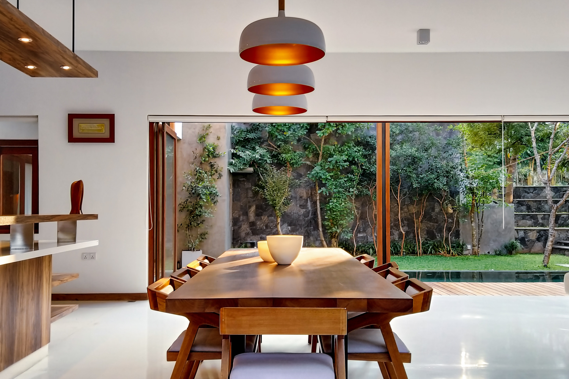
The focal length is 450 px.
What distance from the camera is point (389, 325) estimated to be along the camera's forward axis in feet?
6.79

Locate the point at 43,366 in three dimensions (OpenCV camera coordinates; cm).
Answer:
(-159, 117, 296)

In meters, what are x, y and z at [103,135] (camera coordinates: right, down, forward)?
(-2.08, -0.62, 5.14)

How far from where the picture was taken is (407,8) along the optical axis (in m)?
4.02

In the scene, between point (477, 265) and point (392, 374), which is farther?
point (477, 265)

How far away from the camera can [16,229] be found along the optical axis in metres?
2.74

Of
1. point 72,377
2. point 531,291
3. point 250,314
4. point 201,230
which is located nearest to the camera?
point 250,314

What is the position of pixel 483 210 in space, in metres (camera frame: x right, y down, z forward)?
(3.83, 0.40, 8.63)

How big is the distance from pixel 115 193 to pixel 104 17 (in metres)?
1.92

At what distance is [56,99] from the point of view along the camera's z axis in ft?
16.9

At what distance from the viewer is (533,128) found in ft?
27.6

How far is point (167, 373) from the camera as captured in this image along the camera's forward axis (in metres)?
2.80

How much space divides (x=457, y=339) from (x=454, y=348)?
26 centimetres

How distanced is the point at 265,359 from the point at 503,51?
493 cm

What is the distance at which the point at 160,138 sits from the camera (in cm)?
554

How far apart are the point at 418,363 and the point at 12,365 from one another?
2.57 meters

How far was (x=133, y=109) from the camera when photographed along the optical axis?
17.0ft

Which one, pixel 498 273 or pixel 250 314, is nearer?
pixel 250 314

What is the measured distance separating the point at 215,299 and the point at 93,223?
12.9 feet

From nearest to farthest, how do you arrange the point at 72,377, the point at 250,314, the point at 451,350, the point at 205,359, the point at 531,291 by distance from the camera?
1. the point at 250,314
2. the point at 205,359
3. the point at 72,377
4. the point at 451,350
5. the point at 531,291

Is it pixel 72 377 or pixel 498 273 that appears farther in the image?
pixel 498 273

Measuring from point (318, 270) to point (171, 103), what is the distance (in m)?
3.47

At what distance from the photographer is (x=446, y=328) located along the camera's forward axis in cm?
389
